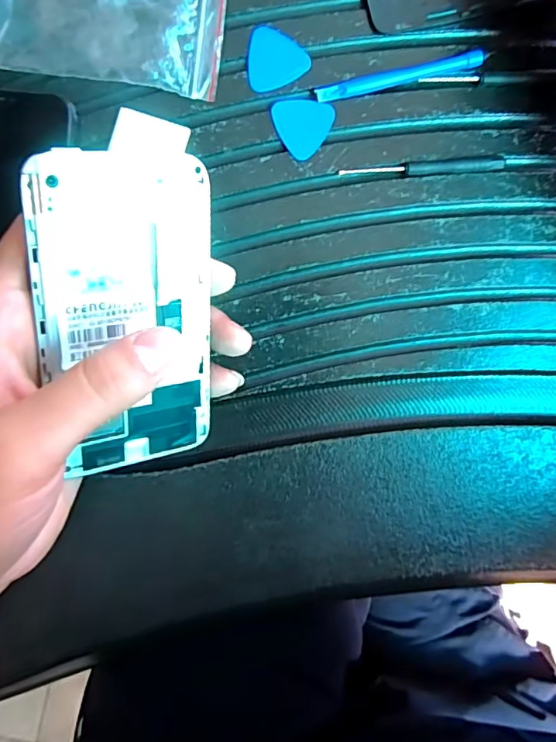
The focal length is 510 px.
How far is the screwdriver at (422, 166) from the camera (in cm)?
24.9
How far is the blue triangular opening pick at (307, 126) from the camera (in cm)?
24.8
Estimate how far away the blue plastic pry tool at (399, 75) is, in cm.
24.8
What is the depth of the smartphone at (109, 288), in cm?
18.3
